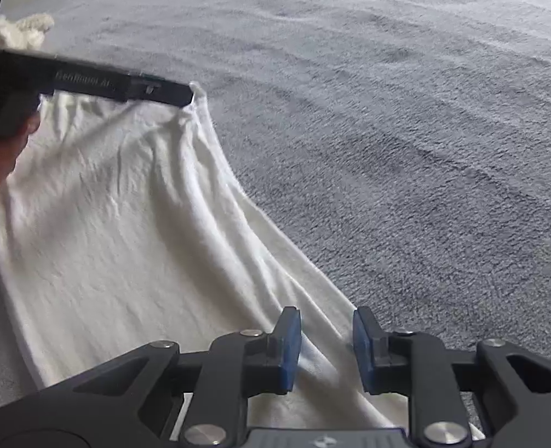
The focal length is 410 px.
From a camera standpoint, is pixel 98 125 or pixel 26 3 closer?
pixel 98 125

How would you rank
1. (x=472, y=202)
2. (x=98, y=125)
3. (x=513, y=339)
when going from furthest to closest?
(x=98, y=125) > (x=472, y=202) > (x=513, y=339)

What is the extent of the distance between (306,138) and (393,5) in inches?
10.33

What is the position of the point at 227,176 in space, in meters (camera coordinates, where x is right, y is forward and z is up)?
(-0.029, 0.243, 0.028)

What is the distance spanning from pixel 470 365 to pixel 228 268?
0.441 feet

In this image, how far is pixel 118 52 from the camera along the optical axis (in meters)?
0.429

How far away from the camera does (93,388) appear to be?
0.244ft

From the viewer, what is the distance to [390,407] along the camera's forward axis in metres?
0.127

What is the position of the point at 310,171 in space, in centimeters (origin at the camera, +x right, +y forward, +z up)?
(2.0, 24.0, 3.1)

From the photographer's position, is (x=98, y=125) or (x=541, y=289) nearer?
(x=541, y=289)

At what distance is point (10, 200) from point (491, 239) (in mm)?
332

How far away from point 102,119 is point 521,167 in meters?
0.320

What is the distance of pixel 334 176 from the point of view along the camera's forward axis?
0.769ft

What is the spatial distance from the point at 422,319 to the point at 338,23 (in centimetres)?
32.8

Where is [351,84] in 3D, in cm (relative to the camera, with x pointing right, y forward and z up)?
(5.7, 29.7, 10.7)

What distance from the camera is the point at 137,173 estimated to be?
0.855 feet

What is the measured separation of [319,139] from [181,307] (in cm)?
13.8

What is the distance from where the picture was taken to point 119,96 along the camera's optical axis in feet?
0.740

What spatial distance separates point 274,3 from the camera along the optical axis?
44.7cm

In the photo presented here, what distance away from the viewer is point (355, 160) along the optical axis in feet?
0.789

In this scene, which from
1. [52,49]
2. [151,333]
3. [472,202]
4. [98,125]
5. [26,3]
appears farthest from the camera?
[26,3]

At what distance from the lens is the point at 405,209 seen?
209 millimetres

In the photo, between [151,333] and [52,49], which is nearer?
[151,333]
